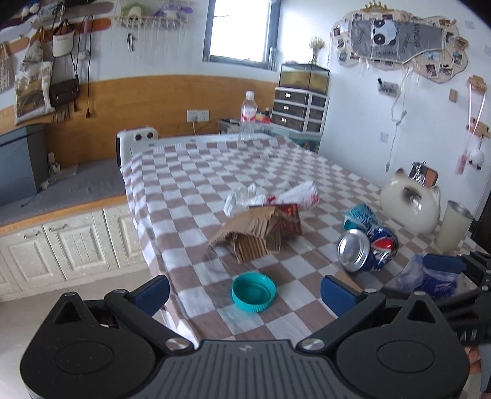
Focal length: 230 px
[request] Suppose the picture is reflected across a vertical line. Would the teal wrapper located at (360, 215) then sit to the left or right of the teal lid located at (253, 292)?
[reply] left
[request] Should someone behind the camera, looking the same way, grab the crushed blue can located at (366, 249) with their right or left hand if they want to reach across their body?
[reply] left
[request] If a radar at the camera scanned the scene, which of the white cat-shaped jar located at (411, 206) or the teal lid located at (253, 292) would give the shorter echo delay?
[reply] the teal lid
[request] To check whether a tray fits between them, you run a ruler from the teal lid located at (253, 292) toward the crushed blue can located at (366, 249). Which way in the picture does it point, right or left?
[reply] right
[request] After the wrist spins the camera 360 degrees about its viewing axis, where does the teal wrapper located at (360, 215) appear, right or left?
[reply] right
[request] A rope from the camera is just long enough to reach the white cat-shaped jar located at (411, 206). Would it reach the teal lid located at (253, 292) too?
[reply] yes
